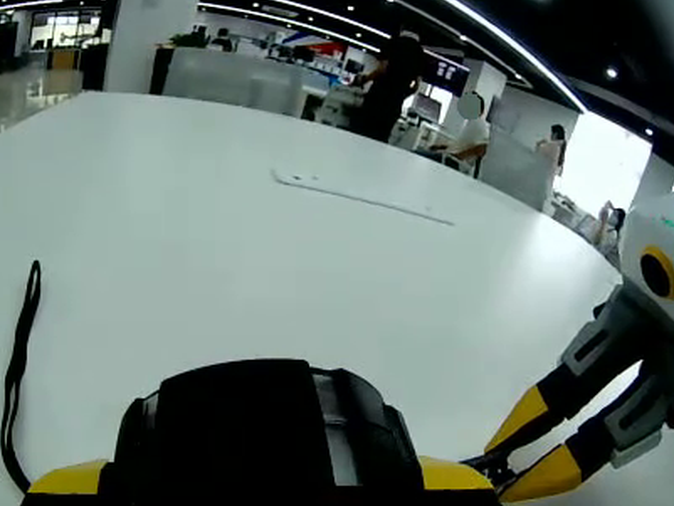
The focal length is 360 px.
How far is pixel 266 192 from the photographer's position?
371mm

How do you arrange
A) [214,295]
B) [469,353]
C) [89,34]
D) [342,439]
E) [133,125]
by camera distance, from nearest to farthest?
1. [342,439]
2. [214,295]
3. [469,353]
4. [133,125]
5. [89,34]

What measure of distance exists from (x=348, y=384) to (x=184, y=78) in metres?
1.35

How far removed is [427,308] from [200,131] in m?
0.45

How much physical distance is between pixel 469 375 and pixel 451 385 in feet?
0.08

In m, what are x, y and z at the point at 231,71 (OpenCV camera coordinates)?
(-0.344, -0.653, 1.104)

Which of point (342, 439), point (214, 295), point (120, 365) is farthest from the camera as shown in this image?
point (214, 295)

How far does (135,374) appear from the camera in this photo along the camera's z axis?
0.14m

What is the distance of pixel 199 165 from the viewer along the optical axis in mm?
390

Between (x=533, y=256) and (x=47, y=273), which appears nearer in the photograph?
(x=47, y=273)

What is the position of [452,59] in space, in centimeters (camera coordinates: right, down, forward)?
(228.7, -361.5, 572.8)

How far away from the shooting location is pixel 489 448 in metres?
0.17

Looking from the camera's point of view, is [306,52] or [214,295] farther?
[306,52]

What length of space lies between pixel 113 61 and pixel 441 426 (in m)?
5.19

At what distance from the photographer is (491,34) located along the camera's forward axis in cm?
439.3

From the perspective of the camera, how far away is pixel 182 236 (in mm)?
255

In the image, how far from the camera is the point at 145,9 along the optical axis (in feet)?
11.20

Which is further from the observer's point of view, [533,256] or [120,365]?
[533,256]

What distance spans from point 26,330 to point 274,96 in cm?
118.3

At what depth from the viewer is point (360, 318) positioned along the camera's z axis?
0.24 meters

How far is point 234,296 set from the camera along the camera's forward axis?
21.7 centimetres

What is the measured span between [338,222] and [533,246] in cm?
41.7

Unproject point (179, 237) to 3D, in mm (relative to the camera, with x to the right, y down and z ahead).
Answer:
(-120, -13, 252)
